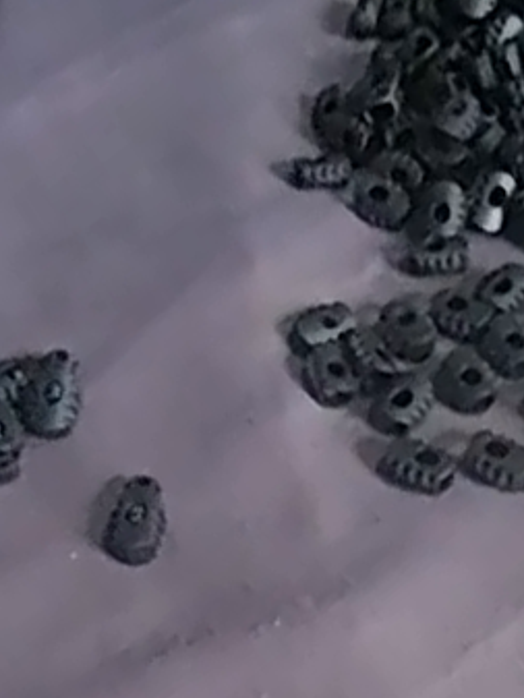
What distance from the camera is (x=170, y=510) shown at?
40.3cm

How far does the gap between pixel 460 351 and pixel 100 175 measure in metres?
0.15

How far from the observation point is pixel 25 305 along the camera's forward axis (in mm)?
463

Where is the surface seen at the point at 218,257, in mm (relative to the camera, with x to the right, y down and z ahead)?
(-15, -32, 472)

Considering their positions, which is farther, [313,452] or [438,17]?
[438,17]

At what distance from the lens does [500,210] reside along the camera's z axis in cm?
48.3

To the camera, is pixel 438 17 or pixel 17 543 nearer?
pixel 17 543

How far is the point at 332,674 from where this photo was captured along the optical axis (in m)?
0.35

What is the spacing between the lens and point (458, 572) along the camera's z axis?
38.1cm

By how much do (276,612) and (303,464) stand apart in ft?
0.19

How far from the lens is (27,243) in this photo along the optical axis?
1.575 feet

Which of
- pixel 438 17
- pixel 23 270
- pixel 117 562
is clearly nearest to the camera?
pixel 117 562

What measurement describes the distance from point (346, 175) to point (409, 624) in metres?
0.20

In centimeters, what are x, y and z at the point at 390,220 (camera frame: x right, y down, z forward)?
(4.8, -4.7, 49.3)

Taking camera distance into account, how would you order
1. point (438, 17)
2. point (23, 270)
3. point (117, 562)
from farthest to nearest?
point (438, 17)
point (23, 270)
point (117, 562)

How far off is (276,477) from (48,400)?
0.08 metres

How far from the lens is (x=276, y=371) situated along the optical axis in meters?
0.44

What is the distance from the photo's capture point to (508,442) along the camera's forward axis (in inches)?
16.14

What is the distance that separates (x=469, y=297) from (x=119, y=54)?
0.636ft

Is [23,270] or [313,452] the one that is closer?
[313,452]

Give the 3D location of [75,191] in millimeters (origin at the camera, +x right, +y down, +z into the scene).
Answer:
(-67, -57, 495)

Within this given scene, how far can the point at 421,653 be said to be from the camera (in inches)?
14.16

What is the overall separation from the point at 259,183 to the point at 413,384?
116mm
